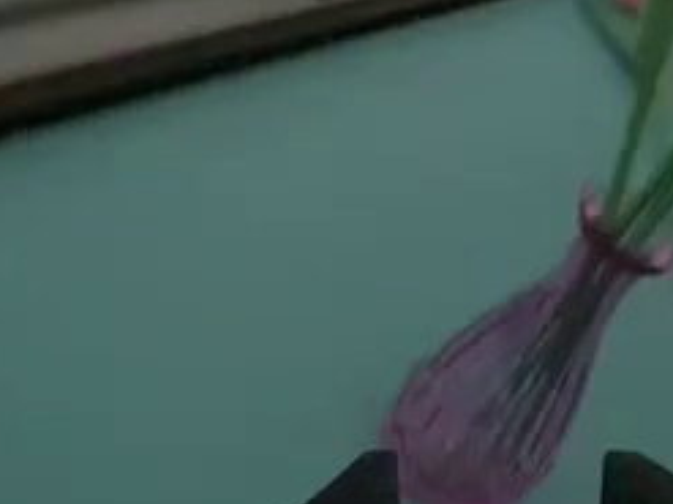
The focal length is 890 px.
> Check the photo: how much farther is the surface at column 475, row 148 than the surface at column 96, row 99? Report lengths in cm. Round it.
7
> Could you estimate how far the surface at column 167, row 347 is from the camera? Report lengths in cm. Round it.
36
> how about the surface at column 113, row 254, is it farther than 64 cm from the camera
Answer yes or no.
no
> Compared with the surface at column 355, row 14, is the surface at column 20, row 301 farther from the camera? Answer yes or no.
no
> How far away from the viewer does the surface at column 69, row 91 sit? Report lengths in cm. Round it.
43
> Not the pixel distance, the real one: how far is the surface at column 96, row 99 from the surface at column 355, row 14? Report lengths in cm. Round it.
18
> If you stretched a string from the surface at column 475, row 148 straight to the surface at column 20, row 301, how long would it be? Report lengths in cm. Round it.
26
